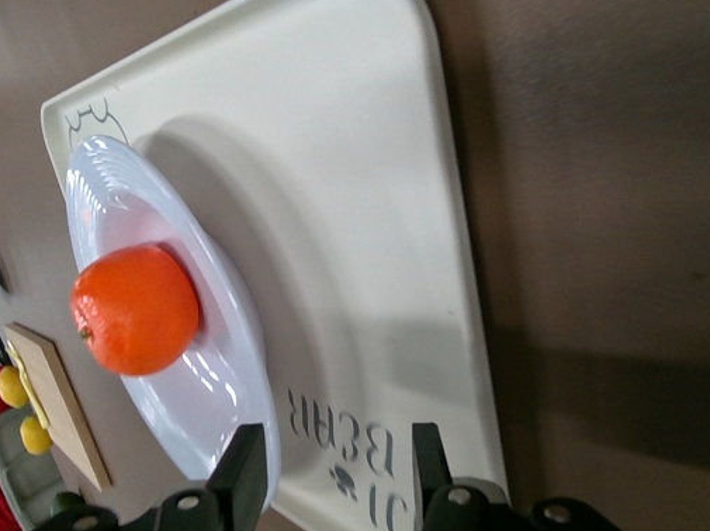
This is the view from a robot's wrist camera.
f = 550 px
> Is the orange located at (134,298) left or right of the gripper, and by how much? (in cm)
11.6 left
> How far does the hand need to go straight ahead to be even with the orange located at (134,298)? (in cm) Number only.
13.1
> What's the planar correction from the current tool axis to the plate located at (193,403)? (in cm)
11.4 left; 7.3 down
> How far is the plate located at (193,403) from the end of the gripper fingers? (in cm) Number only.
25.2
